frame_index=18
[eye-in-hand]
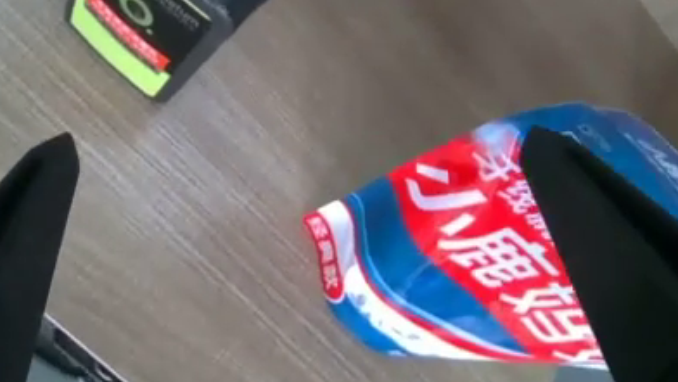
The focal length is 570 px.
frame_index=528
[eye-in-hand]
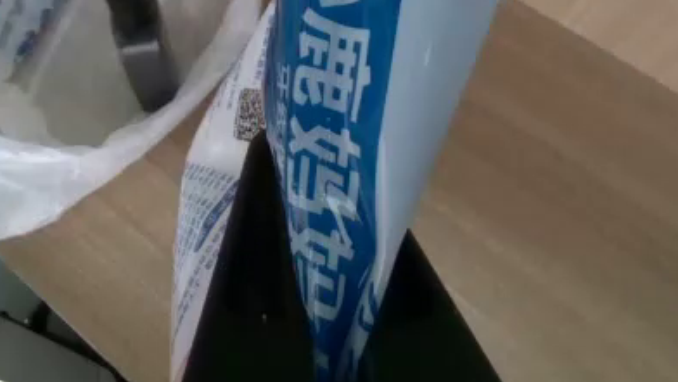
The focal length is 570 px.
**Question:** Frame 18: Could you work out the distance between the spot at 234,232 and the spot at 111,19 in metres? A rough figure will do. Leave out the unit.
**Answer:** 0.12

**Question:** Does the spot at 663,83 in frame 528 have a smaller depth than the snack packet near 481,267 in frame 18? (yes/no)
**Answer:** no

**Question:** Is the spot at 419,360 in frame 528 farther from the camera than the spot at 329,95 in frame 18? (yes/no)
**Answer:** no

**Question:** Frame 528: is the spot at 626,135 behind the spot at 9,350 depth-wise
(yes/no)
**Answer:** no

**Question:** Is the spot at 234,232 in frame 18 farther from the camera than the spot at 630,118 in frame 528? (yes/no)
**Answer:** no

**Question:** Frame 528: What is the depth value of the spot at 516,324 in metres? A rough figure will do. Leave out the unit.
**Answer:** 0.47

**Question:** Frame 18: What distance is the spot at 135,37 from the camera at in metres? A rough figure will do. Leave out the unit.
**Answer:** 0.22

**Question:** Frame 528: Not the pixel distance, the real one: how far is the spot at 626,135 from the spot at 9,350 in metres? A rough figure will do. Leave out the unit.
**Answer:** 0.92

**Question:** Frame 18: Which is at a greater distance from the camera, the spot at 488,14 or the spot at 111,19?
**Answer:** spot at 488,14

